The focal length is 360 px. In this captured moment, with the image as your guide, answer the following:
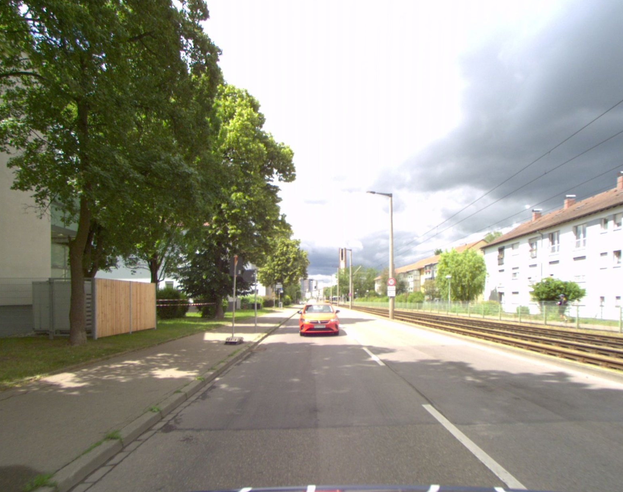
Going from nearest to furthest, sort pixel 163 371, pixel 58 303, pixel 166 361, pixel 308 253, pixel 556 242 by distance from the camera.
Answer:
pixel 163 371 < pixel 166 361 < pixel 58 303 < pixel 556 242 < pixel 308 253

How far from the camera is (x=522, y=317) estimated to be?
88.1 ft

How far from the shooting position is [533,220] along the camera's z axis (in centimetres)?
4747

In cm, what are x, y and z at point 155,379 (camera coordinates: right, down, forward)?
(-322, 275, 719)

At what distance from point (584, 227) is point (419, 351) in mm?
28433

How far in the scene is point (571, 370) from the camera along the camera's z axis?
7.89 metres

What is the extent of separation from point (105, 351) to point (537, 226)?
42493 millimetres

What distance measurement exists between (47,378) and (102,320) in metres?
4.89

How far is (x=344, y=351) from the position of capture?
37.8ft

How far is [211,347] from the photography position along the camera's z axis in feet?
38.9

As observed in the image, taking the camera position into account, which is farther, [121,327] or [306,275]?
[306,275]

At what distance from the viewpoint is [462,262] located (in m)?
44.0

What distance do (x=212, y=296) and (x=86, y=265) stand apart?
1491cm

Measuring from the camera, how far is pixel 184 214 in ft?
26.7

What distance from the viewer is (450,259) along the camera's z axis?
4601cm

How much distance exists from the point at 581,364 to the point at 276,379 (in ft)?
26.1

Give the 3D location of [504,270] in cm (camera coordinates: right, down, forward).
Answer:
(2349, 318, 4438)

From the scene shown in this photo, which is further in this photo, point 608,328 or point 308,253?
point 308,253

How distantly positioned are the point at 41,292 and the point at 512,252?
44222 mm

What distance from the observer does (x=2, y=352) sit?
913 centimetres

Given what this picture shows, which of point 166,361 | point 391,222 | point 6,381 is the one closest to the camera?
point 6,381

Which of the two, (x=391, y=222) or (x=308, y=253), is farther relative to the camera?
(x=308, y=253)

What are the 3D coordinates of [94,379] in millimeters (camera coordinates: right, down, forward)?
(-4405, 2691, 7047)
